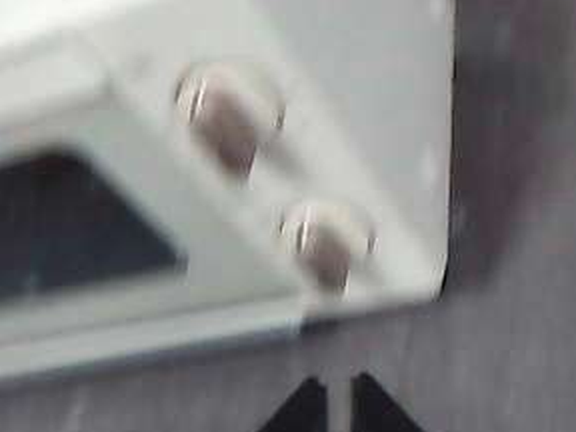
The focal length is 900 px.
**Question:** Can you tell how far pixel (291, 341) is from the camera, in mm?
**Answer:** 426 mm or so.

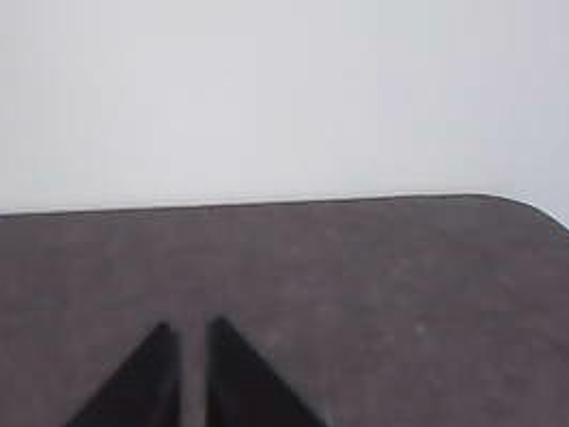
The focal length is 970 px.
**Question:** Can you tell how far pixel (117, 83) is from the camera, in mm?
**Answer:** 710 mm or so.

